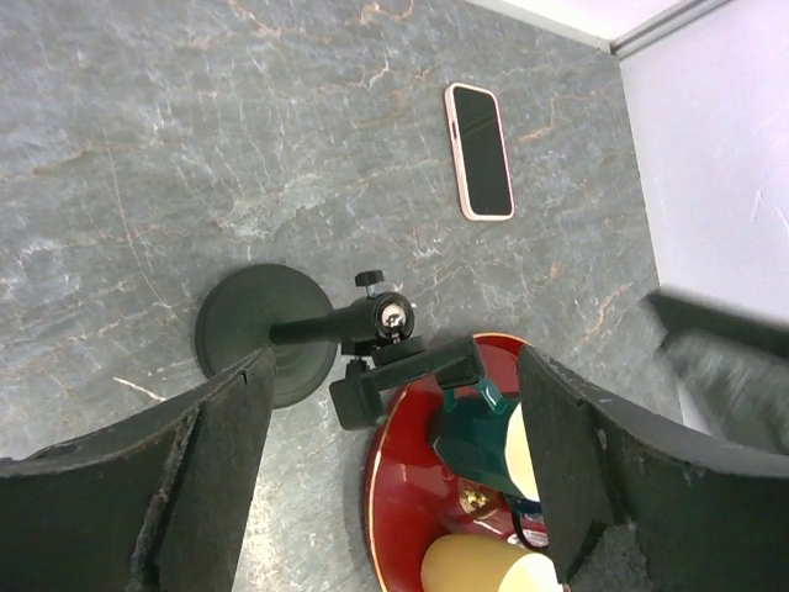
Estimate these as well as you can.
The maximum extent of the phone is roughly 15.5 centimeters.
